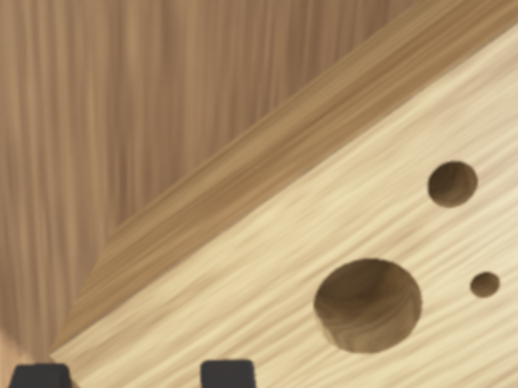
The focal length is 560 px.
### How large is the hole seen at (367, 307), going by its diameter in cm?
2

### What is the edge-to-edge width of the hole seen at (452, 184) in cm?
1

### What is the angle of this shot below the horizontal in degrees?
71

